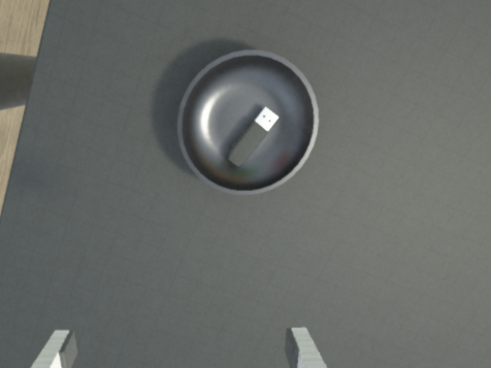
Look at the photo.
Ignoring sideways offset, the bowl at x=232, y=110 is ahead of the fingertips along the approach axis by 5.9 inches.
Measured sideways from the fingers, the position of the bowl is 1.3 inches to the right.
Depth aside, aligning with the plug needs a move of 1.8 inches to the right and 2.7 inches up.
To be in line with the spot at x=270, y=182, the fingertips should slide 2.4 inches to the right.
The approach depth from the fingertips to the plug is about 5.5 inches.
